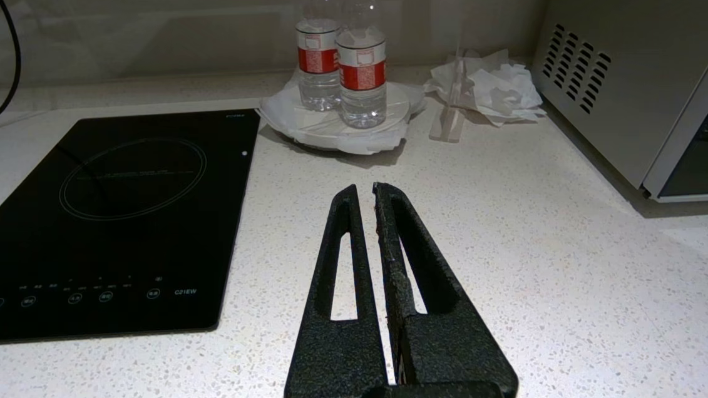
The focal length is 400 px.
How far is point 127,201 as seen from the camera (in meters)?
0.506

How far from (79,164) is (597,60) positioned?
2.412 ft

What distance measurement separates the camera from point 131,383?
1.069ft

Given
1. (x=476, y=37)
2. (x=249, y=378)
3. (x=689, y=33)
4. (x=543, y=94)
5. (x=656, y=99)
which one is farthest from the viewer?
(x=476, y=37)

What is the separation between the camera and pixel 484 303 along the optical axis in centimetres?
38.8

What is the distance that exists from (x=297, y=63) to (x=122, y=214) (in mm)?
399

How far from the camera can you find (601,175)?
550 mm

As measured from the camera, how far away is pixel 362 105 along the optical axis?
0.567 metres

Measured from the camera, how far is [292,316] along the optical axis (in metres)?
0.378

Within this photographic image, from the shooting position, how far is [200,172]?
55.4cm

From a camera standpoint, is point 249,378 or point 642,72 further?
point 642,72

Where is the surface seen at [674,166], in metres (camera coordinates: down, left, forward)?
(-0.035, -0.348, 0.447)

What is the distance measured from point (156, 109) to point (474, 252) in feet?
1.911

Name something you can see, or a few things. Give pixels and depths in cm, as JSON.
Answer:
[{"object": "hob", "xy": [101, 225], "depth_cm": 47.1}]

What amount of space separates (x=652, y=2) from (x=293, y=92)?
477 mm

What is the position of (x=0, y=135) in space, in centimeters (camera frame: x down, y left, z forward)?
(-10.6, 59.0, 64.8)

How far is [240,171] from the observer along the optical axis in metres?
0.558

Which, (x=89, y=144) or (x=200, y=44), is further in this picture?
(x=200, y=44)
